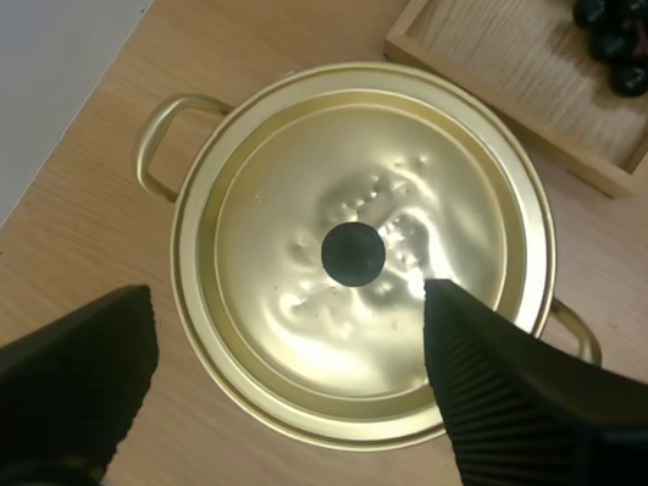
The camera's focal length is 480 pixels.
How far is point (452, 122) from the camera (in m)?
0.21
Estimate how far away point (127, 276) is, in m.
0.29
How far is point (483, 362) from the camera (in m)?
0.08
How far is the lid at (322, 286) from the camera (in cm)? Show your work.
True size ≈ 17.0 cm
Edges: (223, 388), (492, 115)
Size in pixels = √((492 - 223)² + (388 - 115)²) = 383 px
Distance from the camera = focal length · true size / size in pixels = 480 · 17.0 / 383 = 21.3 cm
